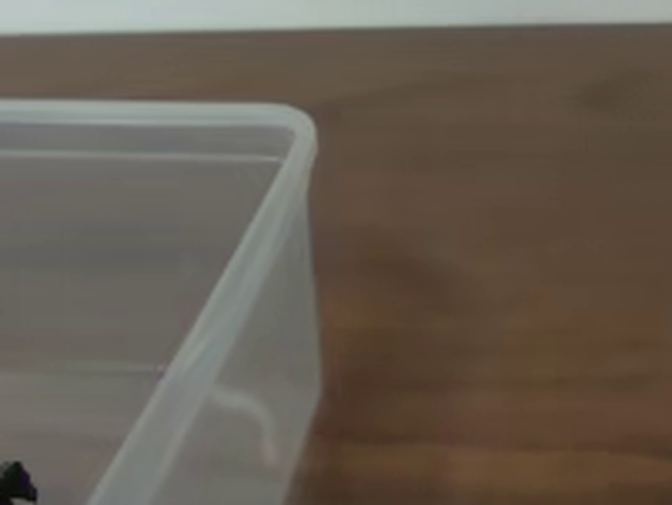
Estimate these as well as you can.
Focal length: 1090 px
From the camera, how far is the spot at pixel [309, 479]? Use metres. 0.343 metres.
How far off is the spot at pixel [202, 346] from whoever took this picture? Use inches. 9.5 inches.
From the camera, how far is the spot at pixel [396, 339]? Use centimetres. 39.1 centimetres.
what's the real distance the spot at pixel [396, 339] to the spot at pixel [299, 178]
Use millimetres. 113 millimetres.
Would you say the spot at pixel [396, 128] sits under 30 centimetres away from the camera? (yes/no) No.
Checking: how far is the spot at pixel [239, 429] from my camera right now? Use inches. 10.9 inches.
